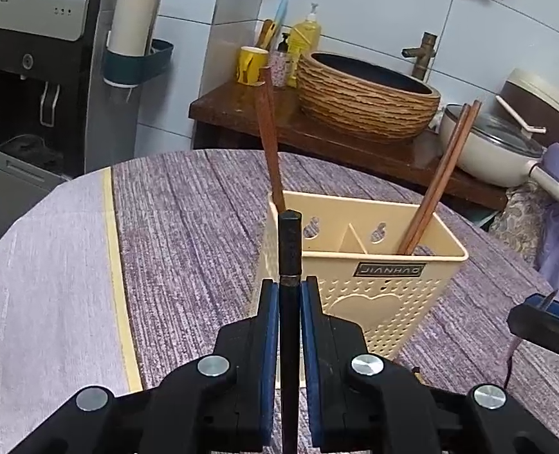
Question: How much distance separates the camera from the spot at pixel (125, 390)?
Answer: Its depth is about 0.278 meters.

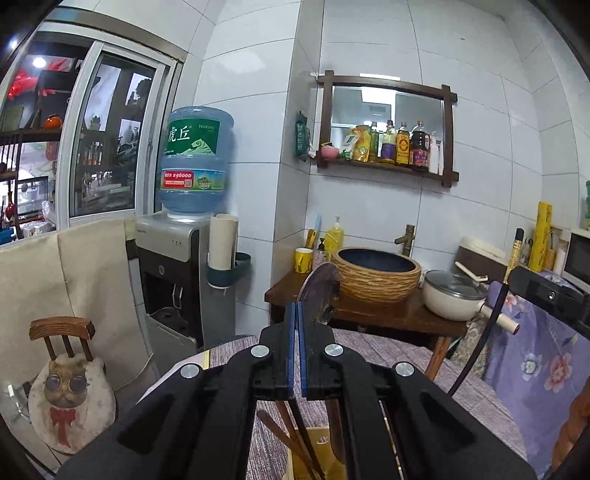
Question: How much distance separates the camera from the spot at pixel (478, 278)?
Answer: Its depth is about 0.650 meters.

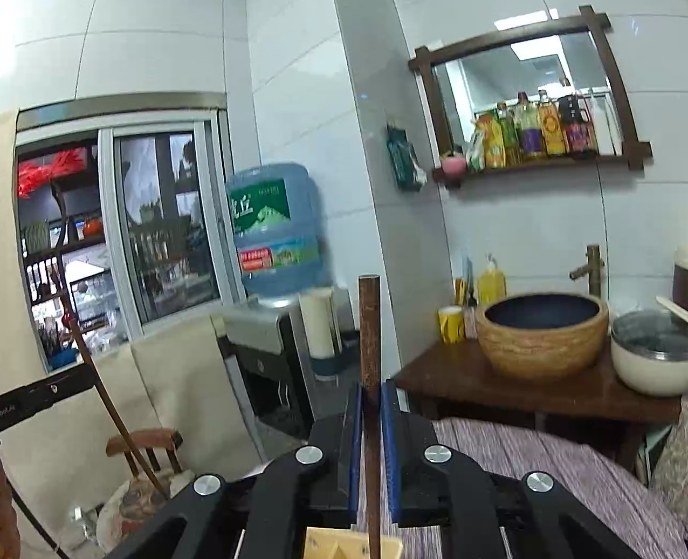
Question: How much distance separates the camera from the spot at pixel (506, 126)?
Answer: Its depth is about 0.872 meters.

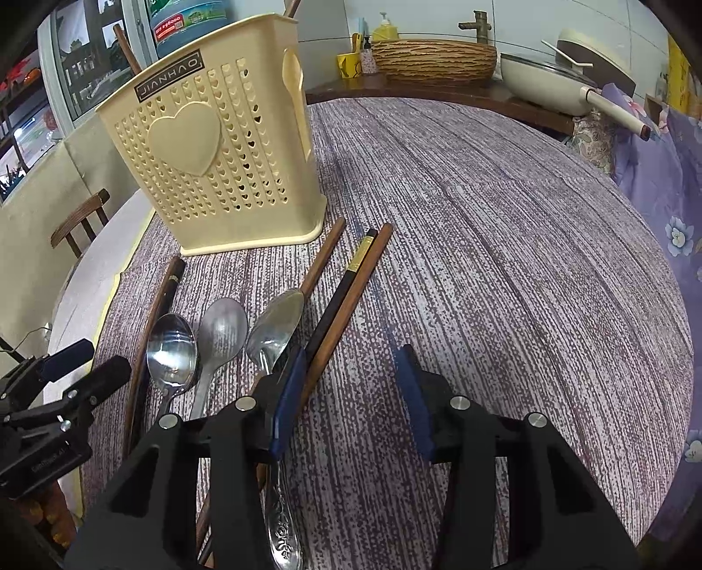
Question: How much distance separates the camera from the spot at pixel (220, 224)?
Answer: Its depth is about 0.182 meters.

